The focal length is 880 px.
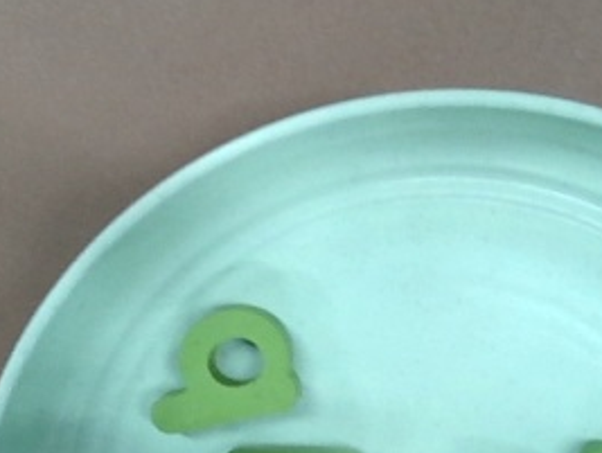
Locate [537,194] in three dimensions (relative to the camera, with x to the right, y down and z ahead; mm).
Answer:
(49, -6, 179)

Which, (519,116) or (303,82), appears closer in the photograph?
(519,116)

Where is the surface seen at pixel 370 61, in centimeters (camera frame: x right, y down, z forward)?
(1.5, -3.6, 19.1)

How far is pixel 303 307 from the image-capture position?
0.617 feet

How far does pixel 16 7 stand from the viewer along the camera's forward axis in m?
0.196

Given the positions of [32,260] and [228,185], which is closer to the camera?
[228,185]

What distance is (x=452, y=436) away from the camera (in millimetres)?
187

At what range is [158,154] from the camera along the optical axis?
19.6 centimetres

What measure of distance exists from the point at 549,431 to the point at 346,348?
1.86 inches

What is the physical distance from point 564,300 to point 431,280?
0.093 feet

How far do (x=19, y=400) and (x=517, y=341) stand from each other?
10.3 cm

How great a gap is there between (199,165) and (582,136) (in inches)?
2.85

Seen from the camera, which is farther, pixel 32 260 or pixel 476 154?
pixel 32 260

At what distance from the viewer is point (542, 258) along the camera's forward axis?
0.183m

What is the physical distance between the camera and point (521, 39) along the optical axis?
0.188 metres

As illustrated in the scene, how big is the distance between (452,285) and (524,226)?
0.064 ft

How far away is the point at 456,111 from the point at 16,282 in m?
0.106

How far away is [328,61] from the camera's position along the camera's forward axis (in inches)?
7.55

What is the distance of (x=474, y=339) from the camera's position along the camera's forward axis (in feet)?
0.609

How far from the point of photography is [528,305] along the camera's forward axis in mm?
184

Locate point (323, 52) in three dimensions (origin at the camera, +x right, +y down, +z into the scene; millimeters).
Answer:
(5, -38, 192)
